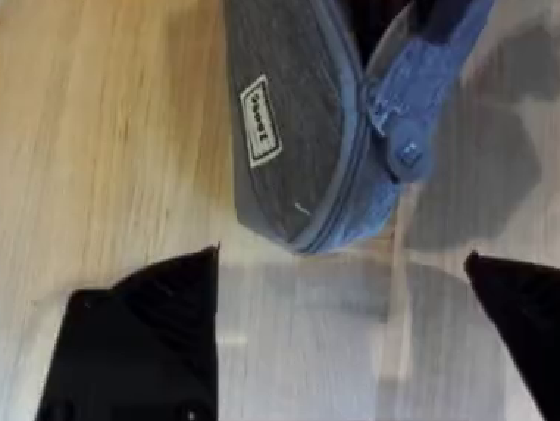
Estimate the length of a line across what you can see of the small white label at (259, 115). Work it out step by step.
Real size ≈ 3.7 cm
Opposite edges: (254, 81), (267, 162)
Size in pixels = √((267 − 254)² + (162 − 81)²) = 82 px
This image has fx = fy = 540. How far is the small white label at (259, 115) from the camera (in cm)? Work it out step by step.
Distance = focal length × real size / size in pixels = 540 × 3.7 / 82 = 24.4 cm
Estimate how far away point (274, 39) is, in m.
0.22
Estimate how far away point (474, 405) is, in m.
0.26
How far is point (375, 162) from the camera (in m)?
0.21
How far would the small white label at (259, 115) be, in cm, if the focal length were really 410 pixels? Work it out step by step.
Distance = focal length × real size / size in pixels = 410 × 3.7 / 82 = 18.5 cm
